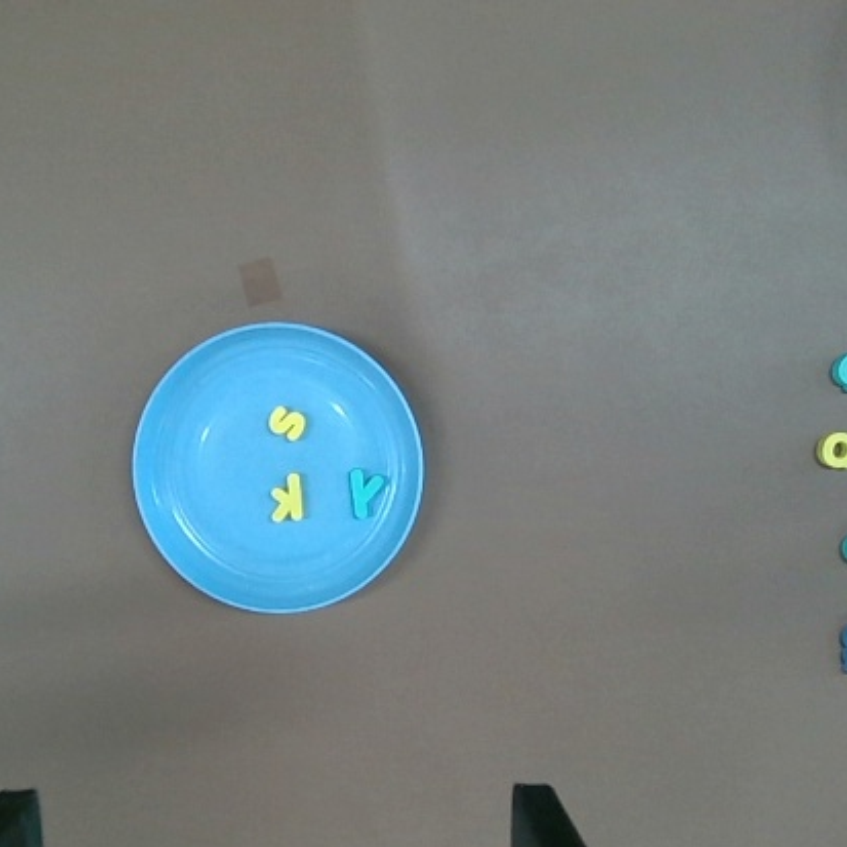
The gripper needs to line up with the blue plate at <267, 405>; what side-to-side move does that take in inches? Answer: 1.3 inches left
What forward advance puts the fingertips level with the blue plate at <267, 405> in inches? Answer: 15.7 inches
